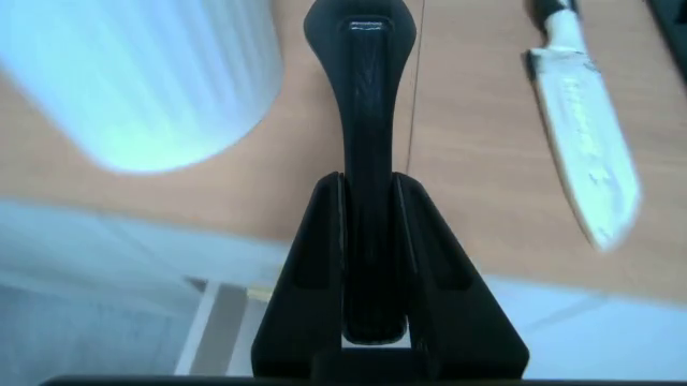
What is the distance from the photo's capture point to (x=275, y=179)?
254 mm

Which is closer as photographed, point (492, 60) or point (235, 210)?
point (235, 210)

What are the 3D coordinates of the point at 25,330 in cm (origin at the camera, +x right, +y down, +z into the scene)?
(-90.6, 39.8, 99.9)

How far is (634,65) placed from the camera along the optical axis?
1.088ft

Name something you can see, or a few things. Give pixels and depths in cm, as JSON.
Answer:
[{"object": "knife", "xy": [581, 139], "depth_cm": 26.4}]

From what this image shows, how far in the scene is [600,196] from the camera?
247mm

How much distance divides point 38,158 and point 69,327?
1.008 metres

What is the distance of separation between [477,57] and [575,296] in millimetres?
227

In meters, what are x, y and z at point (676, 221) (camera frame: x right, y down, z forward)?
(0.239, 0.020, 0.244)

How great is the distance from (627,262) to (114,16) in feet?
1.095

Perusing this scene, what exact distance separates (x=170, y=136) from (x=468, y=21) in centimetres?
31.9

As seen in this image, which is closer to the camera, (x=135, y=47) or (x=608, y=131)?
(x=135, y=47)

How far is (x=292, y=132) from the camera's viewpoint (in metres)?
0.278

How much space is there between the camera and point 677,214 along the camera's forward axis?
0.246m

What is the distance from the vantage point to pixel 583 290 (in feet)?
0.741

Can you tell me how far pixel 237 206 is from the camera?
24.4 cm

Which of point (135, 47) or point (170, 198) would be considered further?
point (170, 198)

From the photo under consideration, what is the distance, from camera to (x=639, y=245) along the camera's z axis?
237 mm
